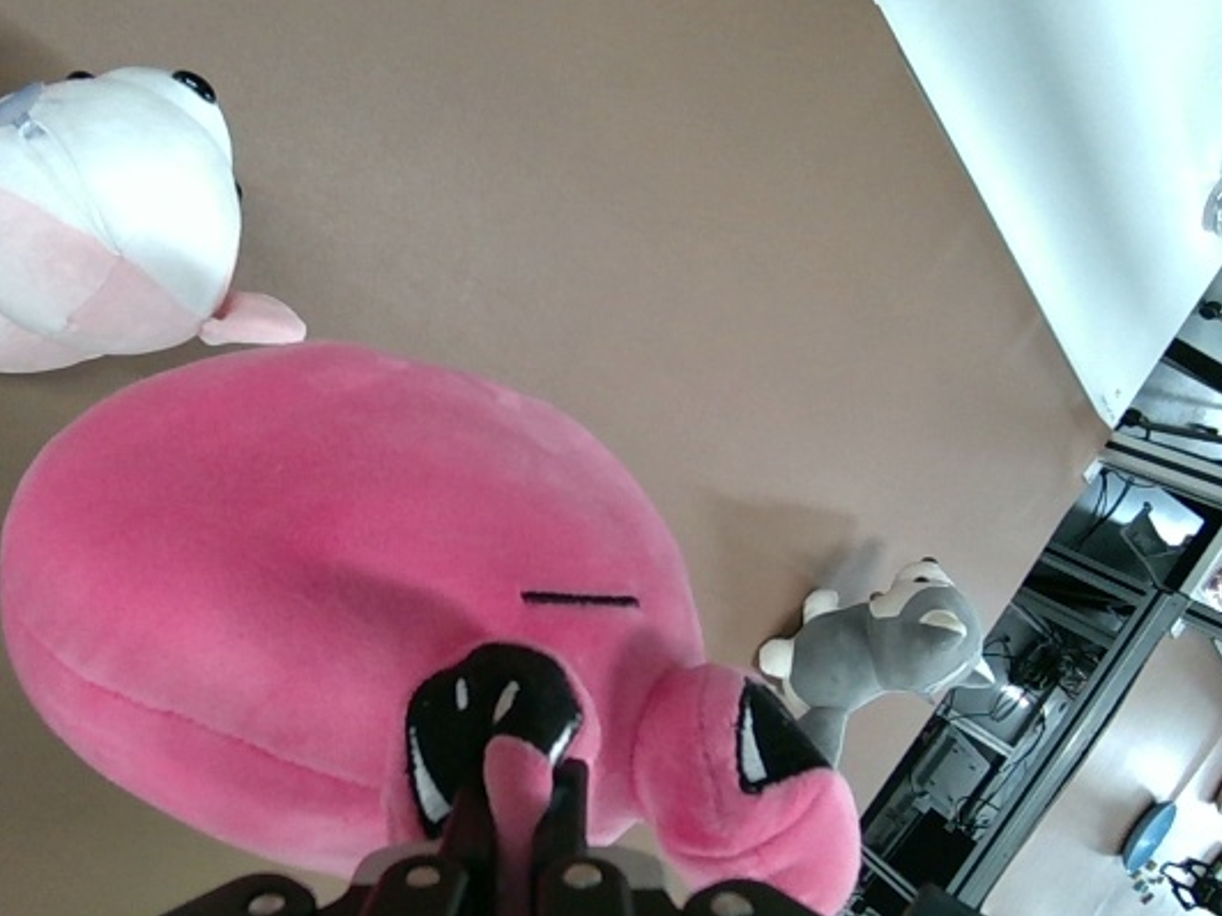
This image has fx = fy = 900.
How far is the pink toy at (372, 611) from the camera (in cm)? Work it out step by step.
Physical span: about 15.6 cm
Edge pixels: (1, 580), (701, 639)
Apparent span = sqrt((701 - 1)^2 + (639 - 580)^2) = 702 px
Depth = focal length * physical span / apparent span = 900 * 15.6 / 702 = 20.0 cm
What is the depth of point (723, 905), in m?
0.11
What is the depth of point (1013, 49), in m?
0.77
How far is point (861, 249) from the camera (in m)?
0.77
